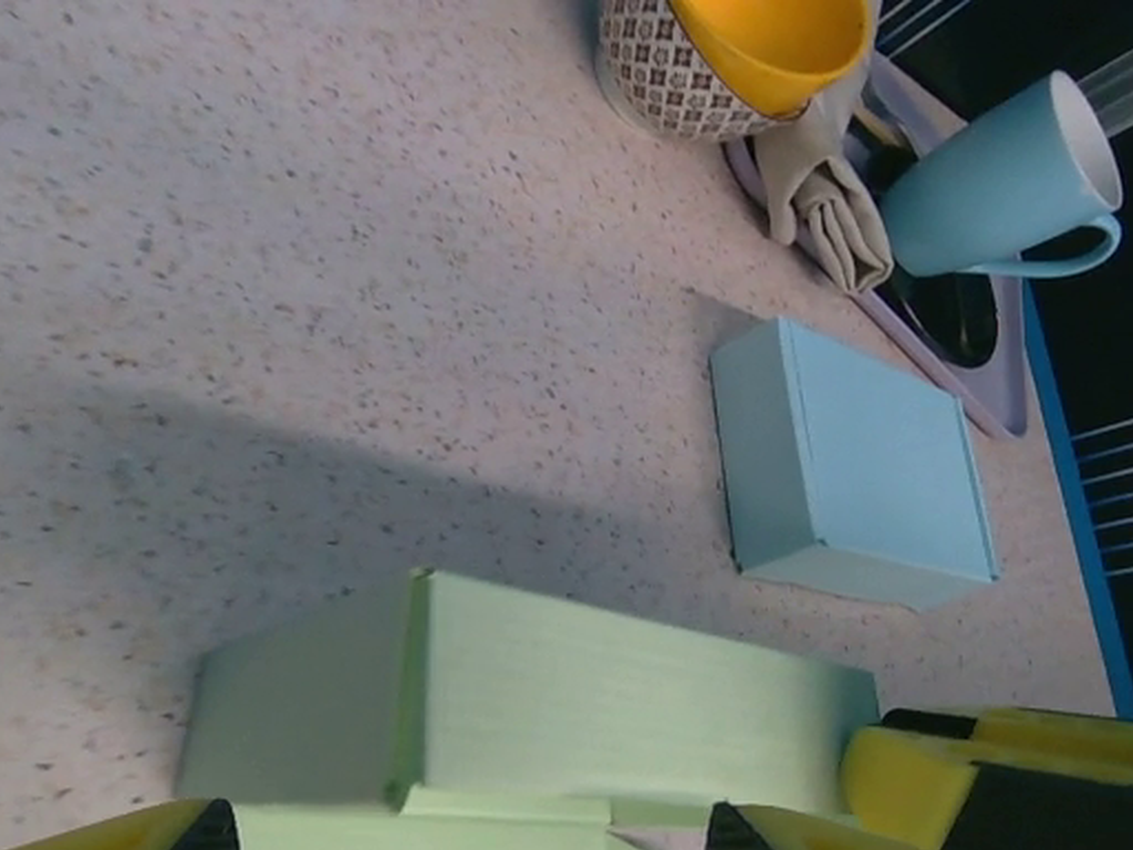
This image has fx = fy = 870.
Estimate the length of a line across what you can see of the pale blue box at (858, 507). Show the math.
True span: about 12.5 cm
Endpoints: (835, 342), (872, 601)
Span in the image = sqrt((872 - 835)^2 + (601 - 342)^2) = 262 px
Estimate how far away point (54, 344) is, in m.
0.23
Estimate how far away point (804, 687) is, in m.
0.21
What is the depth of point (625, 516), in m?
0.34
